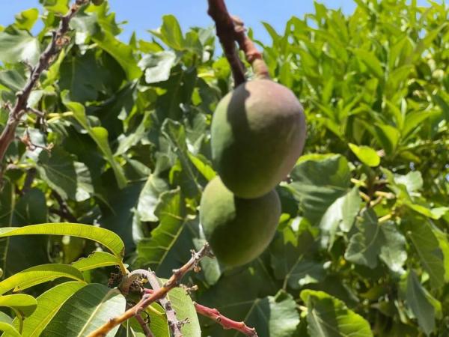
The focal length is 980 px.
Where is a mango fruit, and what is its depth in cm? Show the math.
Location: (257, 137)
Edges: (241, 197), (271, 80)
Size in the image = √((271 - 241)² + (197 - 80)²) = 121 px
True size ≈ 10.3 cm
Distance = focal length × true size / size in the image = 980 × 10.3 / 121 = 83.4 cm
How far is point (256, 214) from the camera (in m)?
0.908
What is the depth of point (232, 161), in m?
0.837
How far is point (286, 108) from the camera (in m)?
0.843
